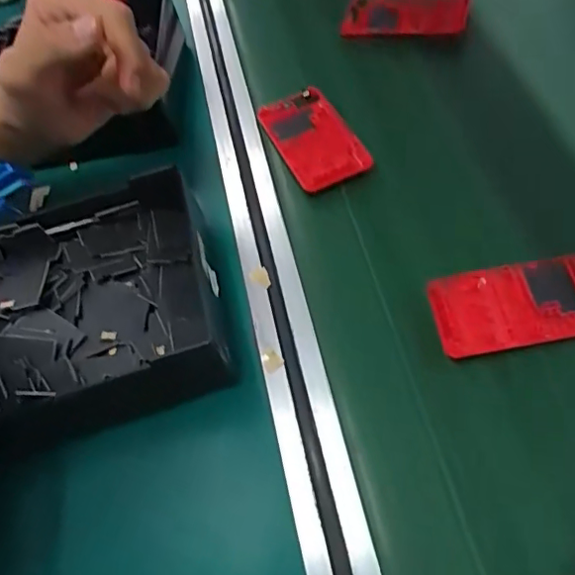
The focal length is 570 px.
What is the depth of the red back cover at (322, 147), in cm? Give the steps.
Edge pixels: (287, 96), (342, 182)
Real span ≈ 8.6 cm
Apparent span = √((342 − 287)² + (182 − 96)²) = 102 px
Distance = focal length × real span / apparent span = 570 × 8.6 / 102 = 48.1 cm
